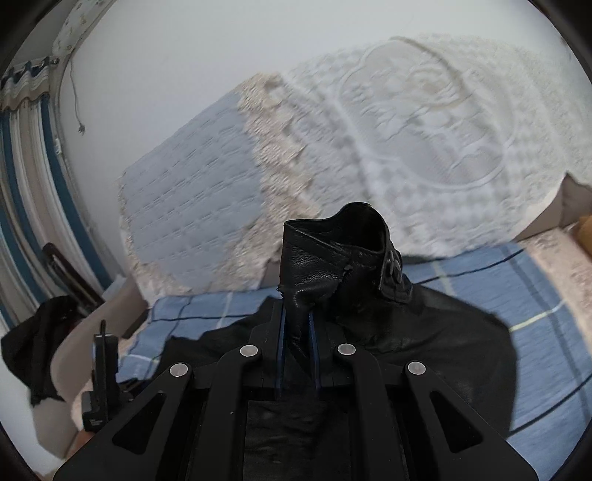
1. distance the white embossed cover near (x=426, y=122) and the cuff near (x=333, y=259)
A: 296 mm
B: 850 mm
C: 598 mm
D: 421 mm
D
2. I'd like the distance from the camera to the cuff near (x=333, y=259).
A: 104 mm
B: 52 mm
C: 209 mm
A
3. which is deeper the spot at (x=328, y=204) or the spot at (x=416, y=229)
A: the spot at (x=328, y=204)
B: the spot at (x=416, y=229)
A
